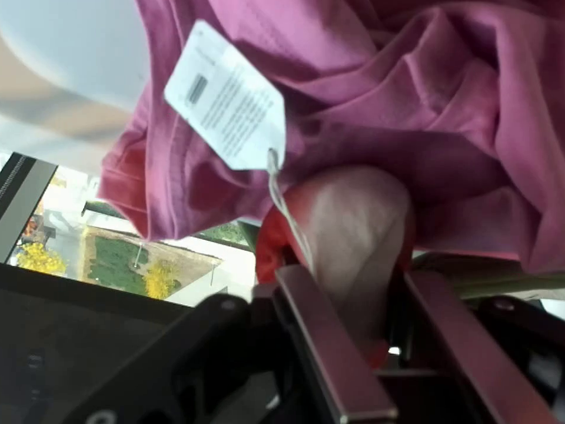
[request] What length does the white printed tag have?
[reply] About 4.9 centimeters
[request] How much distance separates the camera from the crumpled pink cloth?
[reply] About 12.7 centimeters
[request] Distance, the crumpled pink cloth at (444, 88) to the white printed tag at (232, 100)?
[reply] About 6.5 centimeters
